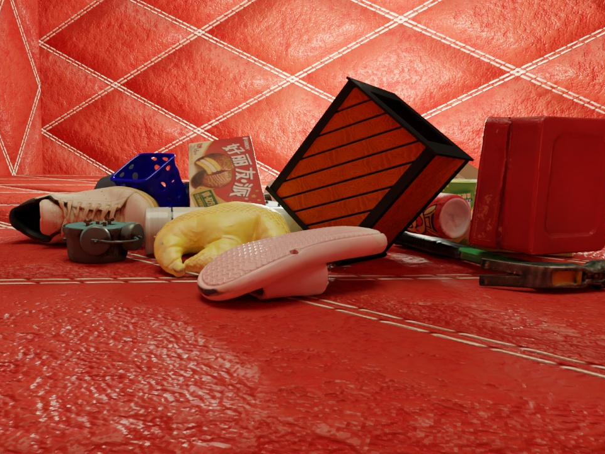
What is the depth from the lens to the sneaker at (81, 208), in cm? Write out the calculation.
Edge pixels: (15, 228), (151, 196)
True span across the view ≈ 20.7 cm
Span in pixels = √((151 − 15)² + (228 − 196)²) = 140 px
Focal length ≈ 580 px
Distance from the camera = focal length × true span ÷ span in pixels = 580 × 20.7 ÷ 140 = 85.8 cm
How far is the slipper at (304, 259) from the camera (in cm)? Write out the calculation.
Edge pixels: (198, 273), (387, 246)
True span across the view ≈ 19.8 cm
Span in pixels = √((387 − 198)² + (273 − 246)²) = 191 px
Distance from the camera = focal length × true span ÷ span in pixels = 580 × 19.8 ÷ 191 = 60.1 cm
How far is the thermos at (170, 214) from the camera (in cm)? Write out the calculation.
Edge pixels: (144, 239), (298, 225)
True span across the view ≈ 21.4 cm
Span in pixels = √((298 − 144)² + (239 − 225)²) = 155 px
Distance from the camera = focal length × true span ÷ span in pixels = 580 × 21.4 ÷ 155 = 80.1 cm
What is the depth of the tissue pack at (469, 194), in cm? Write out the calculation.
Edge pixels: (457, 178), (561, 257)
True span across the view ≈ 18.9 cm
Span in pixels = √((561 − 457)² + (257 − 178)²) = 131 px
Distance from the camera = focal length × true span ÷ span in pixels = 580 × 18.9 ÷ 131 = 83.7 cm
